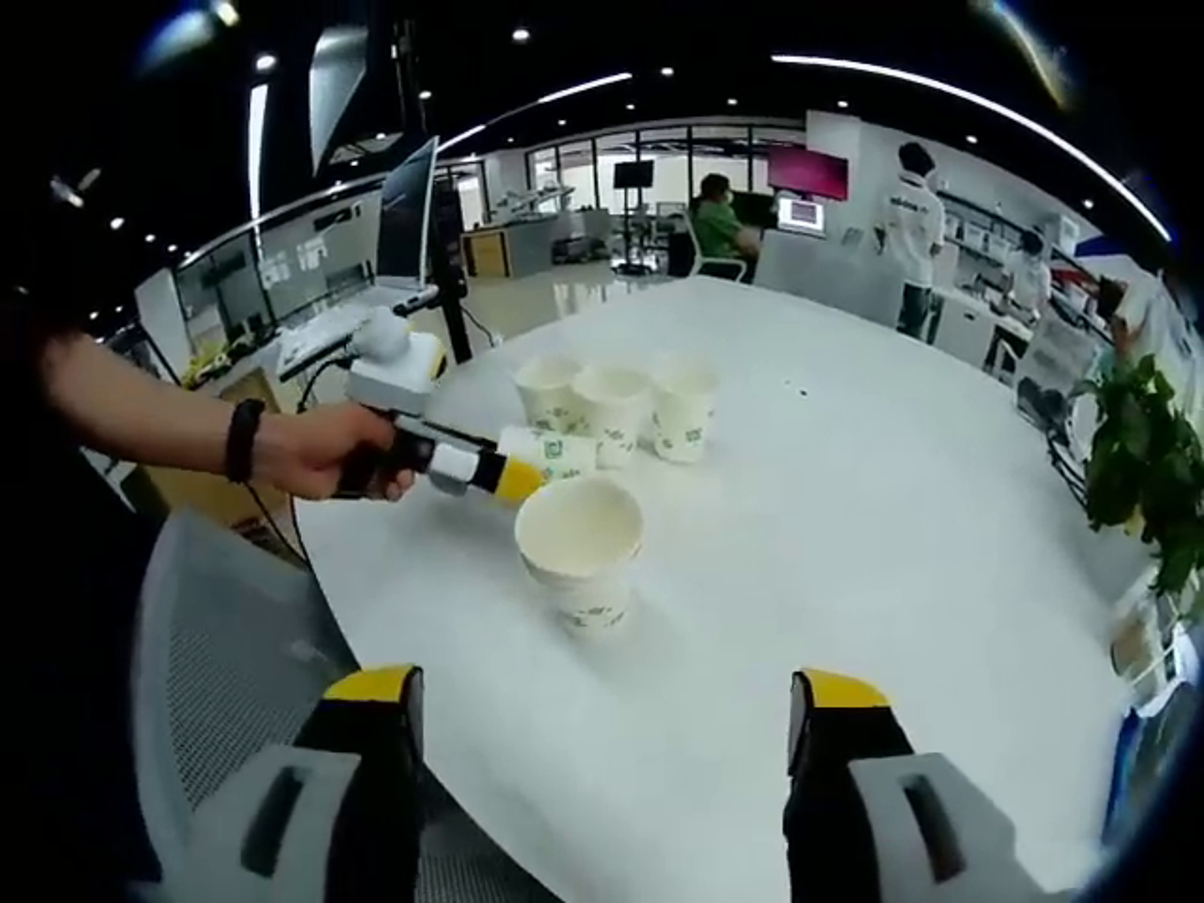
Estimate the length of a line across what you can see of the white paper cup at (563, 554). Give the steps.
Actual size ≈ 5.9 cm
Edges: (522, 554), (634, 554)
Size in the image = 634 − 522 = 112 px
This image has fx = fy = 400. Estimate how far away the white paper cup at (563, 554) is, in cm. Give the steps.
Depth = focal length × actual size / size in the image = 400 × 5.9 / 112 = 21.1 cm
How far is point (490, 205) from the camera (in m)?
4.834
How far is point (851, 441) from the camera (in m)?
0.425
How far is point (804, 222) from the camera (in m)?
2.163
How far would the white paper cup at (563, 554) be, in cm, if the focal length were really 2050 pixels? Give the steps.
Depth = focal length × actual size / size in the image = 2050 × 5.9 / 112 = 108.0 cm
